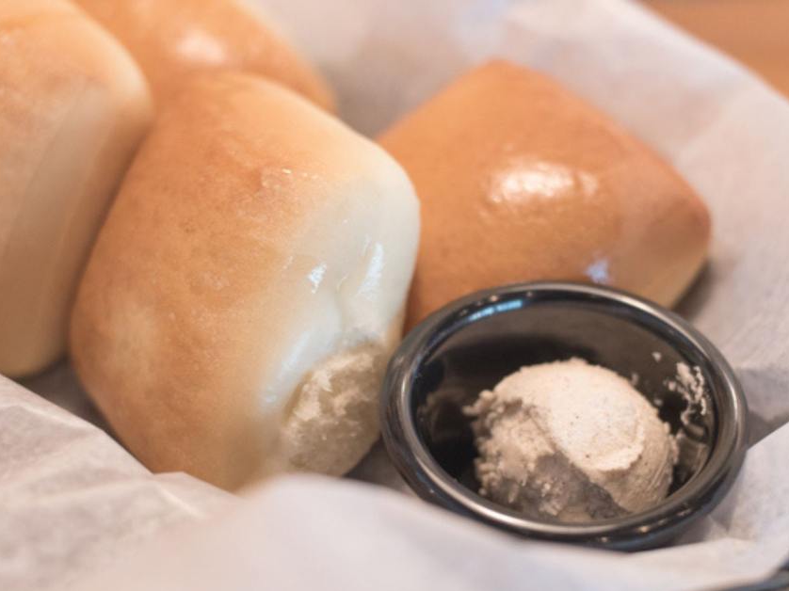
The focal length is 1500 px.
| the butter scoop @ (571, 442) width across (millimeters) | 35 |
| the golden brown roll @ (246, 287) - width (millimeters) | 71 |
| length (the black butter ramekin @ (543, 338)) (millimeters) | 65 |
